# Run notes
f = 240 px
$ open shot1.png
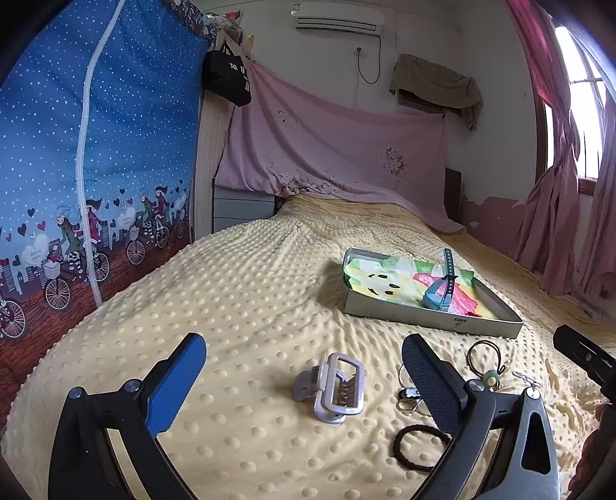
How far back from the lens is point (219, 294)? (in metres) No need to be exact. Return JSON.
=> {"estimate_m": 0.31}
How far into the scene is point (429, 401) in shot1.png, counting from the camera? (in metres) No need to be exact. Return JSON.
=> {"estimate_m": 0.07}
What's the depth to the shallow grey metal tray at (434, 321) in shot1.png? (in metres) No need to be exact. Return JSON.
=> {"estimate_m": 0.30}
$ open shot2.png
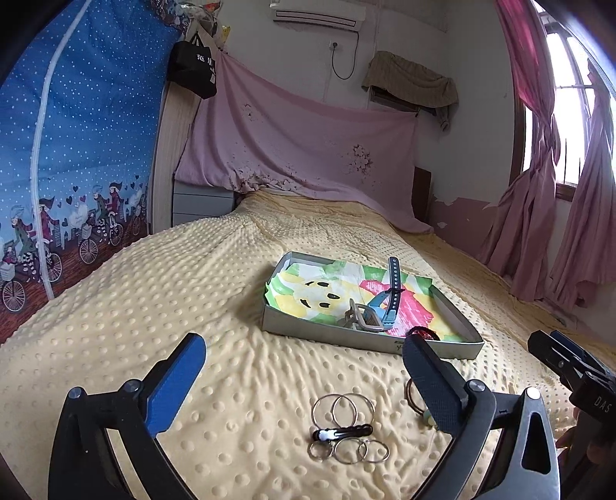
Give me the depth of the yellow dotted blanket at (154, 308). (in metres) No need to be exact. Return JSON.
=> {"estimate_m": 0.26}
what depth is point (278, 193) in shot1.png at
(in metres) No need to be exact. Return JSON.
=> {"estimate_m": 1.38}
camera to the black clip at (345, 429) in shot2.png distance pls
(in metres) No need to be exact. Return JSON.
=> {"estimate_m": 0.18}
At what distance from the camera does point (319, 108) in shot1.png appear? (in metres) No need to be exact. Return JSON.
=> {"estimate_m": 1.51}
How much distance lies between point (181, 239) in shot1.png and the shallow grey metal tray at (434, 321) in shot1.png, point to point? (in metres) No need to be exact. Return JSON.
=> {"estimate_m": 1.12}
